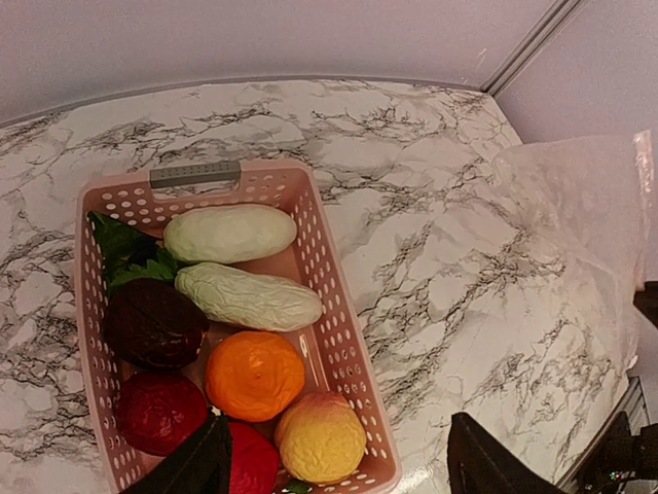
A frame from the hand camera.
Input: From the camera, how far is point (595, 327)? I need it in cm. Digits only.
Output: 50.7
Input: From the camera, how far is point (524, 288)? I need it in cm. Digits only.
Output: 46.8
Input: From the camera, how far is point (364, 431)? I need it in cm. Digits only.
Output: 25.4
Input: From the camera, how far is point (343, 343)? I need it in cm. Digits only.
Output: 28.4
